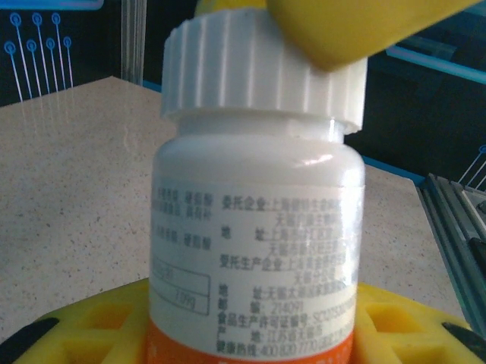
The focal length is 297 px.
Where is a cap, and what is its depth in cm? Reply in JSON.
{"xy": [258, 68], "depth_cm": 4.7}
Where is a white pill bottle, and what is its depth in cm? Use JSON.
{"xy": [258, 228], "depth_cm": 4.7}
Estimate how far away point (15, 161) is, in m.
0.369
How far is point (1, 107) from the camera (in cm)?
46.7
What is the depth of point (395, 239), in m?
0.419
